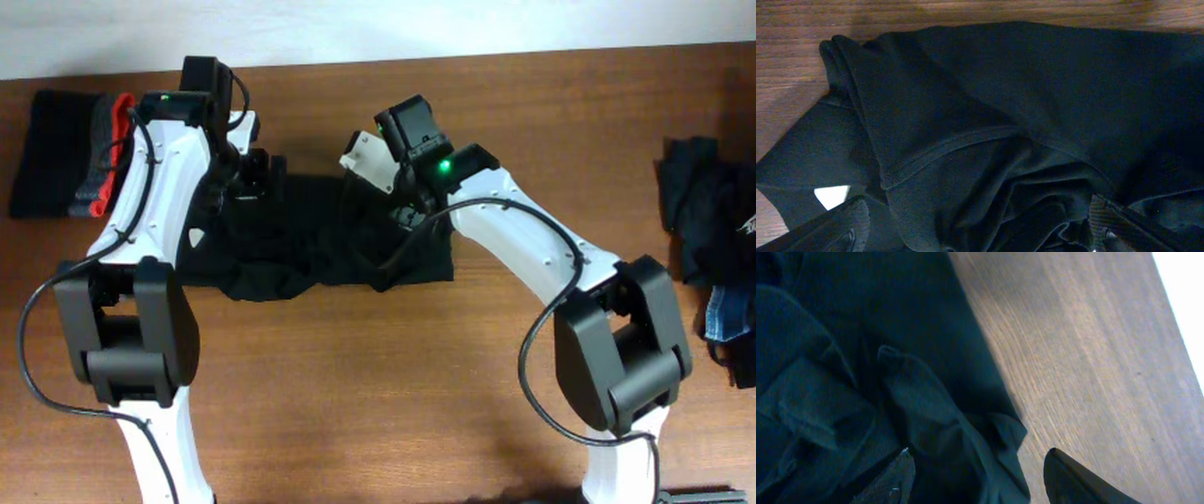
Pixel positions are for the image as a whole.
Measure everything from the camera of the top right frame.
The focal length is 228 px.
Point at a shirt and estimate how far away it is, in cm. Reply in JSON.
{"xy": [1036, 92], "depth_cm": 14.9}
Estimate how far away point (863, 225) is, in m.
0.09
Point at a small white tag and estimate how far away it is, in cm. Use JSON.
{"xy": [831, 196], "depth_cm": 16.2}
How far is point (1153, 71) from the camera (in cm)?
16.2
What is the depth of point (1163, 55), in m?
0.16
